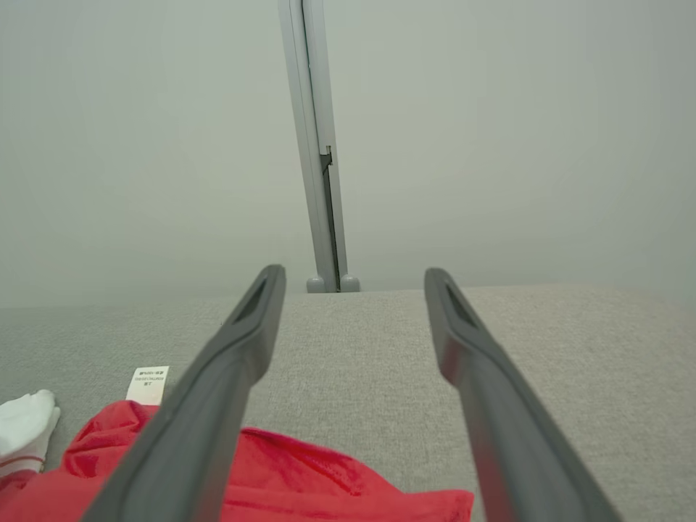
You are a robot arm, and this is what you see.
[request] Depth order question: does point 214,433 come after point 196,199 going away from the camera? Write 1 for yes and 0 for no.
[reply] 0
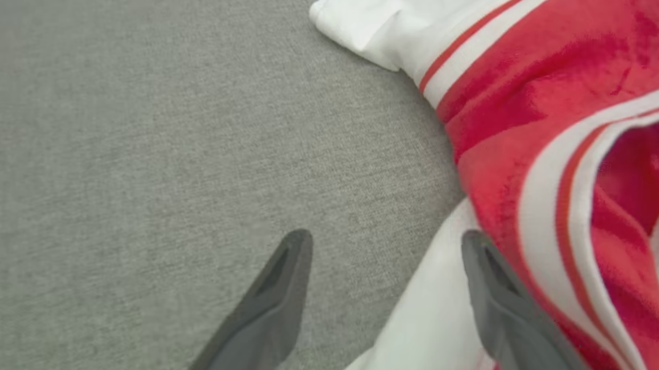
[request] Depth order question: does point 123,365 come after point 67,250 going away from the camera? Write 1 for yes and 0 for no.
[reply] 0
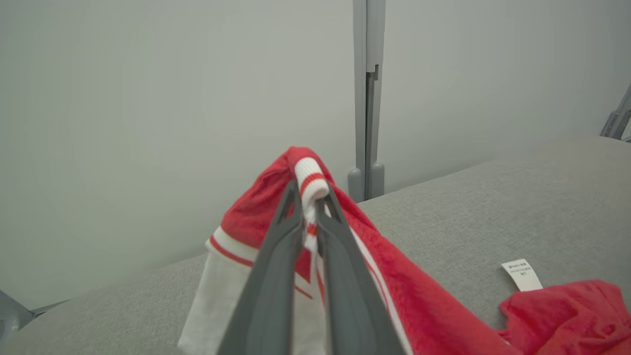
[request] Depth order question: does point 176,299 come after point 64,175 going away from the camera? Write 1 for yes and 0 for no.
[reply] 0
